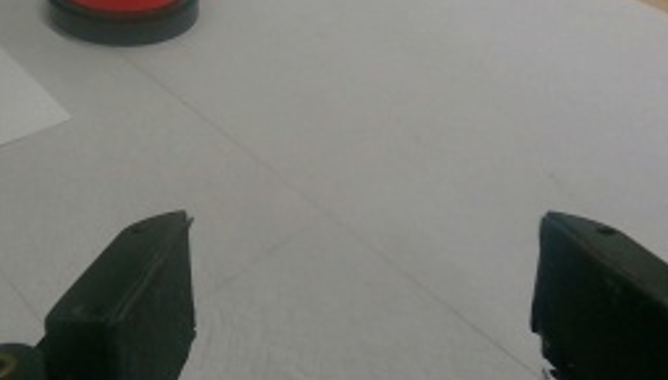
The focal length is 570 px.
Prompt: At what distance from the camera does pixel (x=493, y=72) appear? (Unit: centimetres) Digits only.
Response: 28.2

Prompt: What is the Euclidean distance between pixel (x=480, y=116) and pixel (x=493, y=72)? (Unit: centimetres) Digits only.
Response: 4.0

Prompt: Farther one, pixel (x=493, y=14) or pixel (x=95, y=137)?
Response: pixel (x=493, y=14)

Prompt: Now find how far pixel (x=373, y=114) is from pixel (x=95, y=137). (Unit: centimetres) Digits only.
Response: 11.0

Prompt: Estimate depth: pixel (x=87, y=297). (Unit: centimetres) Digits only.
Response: 6.9

